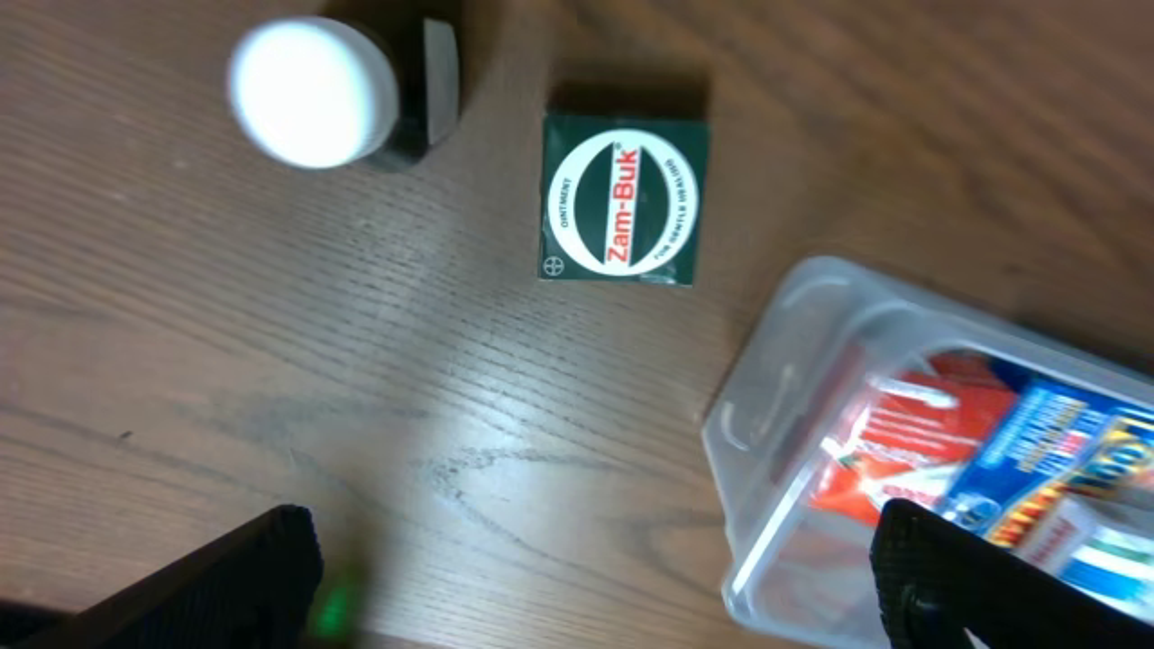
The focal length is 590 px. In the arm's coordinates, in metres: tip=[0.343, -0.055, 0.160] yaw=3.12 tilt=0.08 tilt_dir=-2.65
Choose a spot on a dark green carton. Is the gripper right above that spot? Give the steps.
Dark green carton: at (622, 179)
Where the gripper would land: (554, 261)
Gap right in the picture ~ 0.025 m
Gap up in the picture ~ 0.033 m
Picture right, in the arm's axes = (cos(yaw), sin(yaw)) = (cos(3.12), sin(3.12)) = (-1.000, 0.022)
Picture up, in the arm's axes = (-sin(yaw), cos(yaw)) = (-0.022, -1.000)
Move = gap right * picture right + gap up * picture up = 0.025 * (-1.000, 0.022) + 0.033 * (-0.022, -1.000) = (-0.026, -0.032) m
Target = tip + move = (0.343, -0.055) + (-0.026, -0.032) = (0.317, -0.087) m
Length of the move = sqrt((-0.026)**2 + (-0.032)**2) = 0.041 m
Lined up (within 0.02 m)? 0.041 >= 0.02, so no
